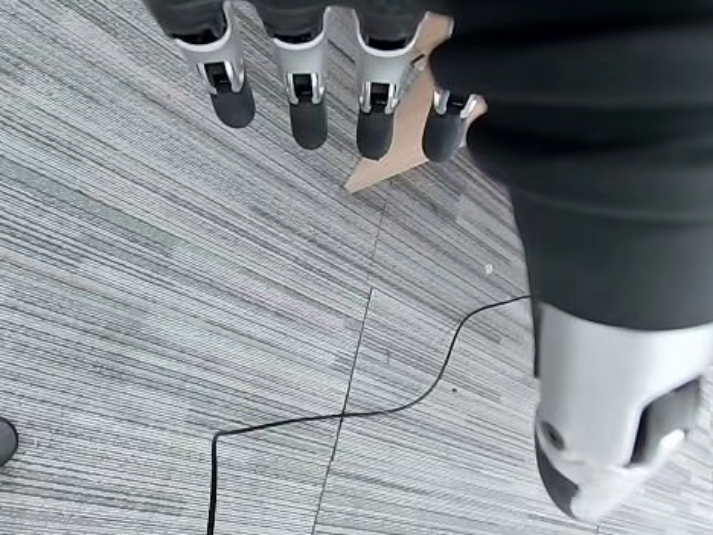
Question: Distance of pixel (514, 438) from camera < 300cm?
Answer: yes

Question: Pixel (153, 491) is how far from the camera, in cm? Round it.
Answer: approx. 62cm

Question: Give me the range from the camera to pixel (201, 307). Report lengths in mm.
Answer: approx. 691mm

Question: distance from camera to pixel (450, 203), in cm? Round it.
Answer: approx. 111cm

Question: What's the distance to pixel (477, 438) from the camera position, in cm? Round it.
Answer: approx. 105cm

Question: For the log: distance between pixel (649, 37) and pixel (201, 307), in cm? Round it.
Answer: approx. 70cm

